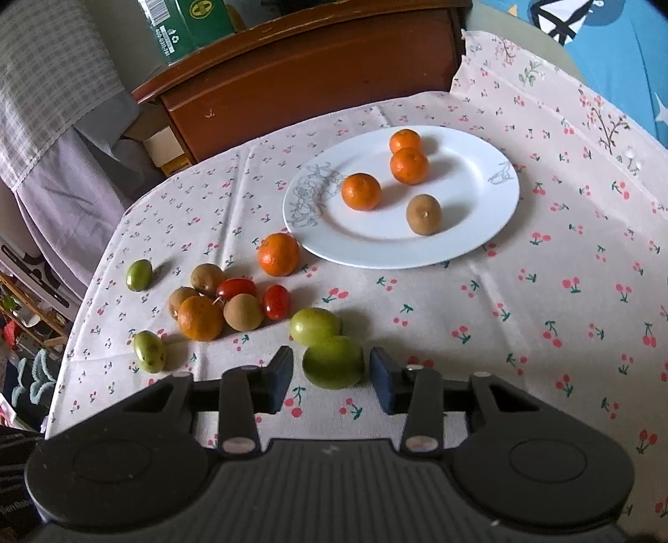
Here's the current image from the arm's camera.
Would you say the round green fruit near (332, 362) is farther from the viewer than the white oval ceramic plate near (474, 181), or closer to the viewer?
closer
On screen, is the white oval ceramic plate near (474, 181) positioned down or up compared with the round green fruit near (332, 362)?
up
If the fingers spread to 0.6 inches, is the round green fruit near (332, 362) too wide for them?
yes
Horizontal direction for moving the white oval ceramic plate near (474, 181) to the round green fruit near (332, 362)? (left/right)
left
